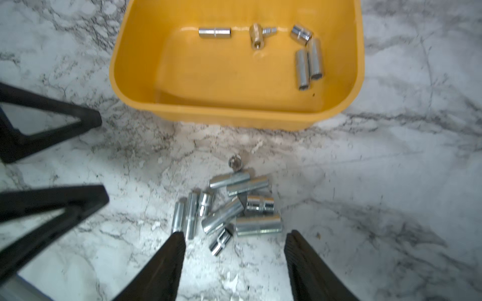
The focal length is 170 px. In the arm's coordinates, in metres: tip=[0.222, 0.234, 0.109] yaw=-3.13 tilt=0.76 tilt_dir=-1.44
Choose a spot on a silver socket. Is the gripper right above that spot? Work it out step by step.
Silver socket: pixel (260, 182)
Where the gripper would land: (245, 222)
Gap right in the image ≈ 0.016 m
Gap up in the image ≈ 0.041 m
Image right, in the arm's axes = (cos(yaw), sin(yaw)) = (cos(-3.13), sin(-3.13)) = (-1.000, -0.012)
Image up, in the arm's axes = (-sin(yaw), cos(yaw)) = (0.012, -1.000)
Move = gap right × image right + gap up × image up = 0.016 × (-1.000, -0.012) + 0.041 × (0.012, -1.000) = (-0.016, -0.041) m
New position = tip + move = (0.222, 0.234) + (-0.016, -0.041) = (0.206, 0.193) m
Length of the move = √((-0.016)² + (-0.041)²) = 0.044 m
Lined up (within 0.02 m)? 0.044 ≥ 0.02, so no
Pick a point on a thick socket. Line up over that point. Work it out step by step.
Thick socket: pixel (220, 217)
Where the gripper would land: (245, 222)
Gap right in the image ≈ -0.028 m
Gap up in the image ≈ 0.004 m
Image right, in the arm's axes = (cos(yaw), sin(yaw)) = (cos(-3.13), sin(-3.13)) = (-1.000, -0.012)
Image up, in the arm's axes = (-sin(yaw), cos(yaw)) = (0.012, -1.000)
Move = gap right × image right + gap up × image up = -0.028 × (-1.000, -0.012) + 0.004 × (0.012, -1.000) = (0.028, -0.004) m
New position = tip + move = (0.222, 0.234) + (0.028, -0.004) = (0.250, 0.230) m
Length of the move = √(0.028² + (-0.004)²) = 0.028 m
Lined up before moving (within 0.02 m)? 0.028 ≥ 0.02, so no
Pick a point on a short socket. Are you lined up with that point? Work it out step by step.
Short socket: pixel (255, 29)
Where the gripper would land: (245, 222)
Gap right in the image ≈ 0.016 m
Gap up in the image ≈ 0.227 m
Image right, in the arm's axes = (cos(yaw), sin(yaw)) = (cos(-3.13), sin(-3.13)) = (-1.000, -0.012)
Image up, in the arm's axes = (-sin(yaw), cos(yaw)) = (0.012, -1.000)
Move = gap right × image right + gap up × image up = 0.016 × (-1.000, -0.012) + 0.227 × (0.012, -1.000) = (-0.013, -0.227) m
New position = tip + move = (0.222, 0.234) + (-0.013, -0.227) = (0.209, 0.007) m
Length of the move = √((-0.013)² + (-0.227)²) = 0.227 m
Lined up (within 0.02 m)? 0.227 ≥ 0.02, so no
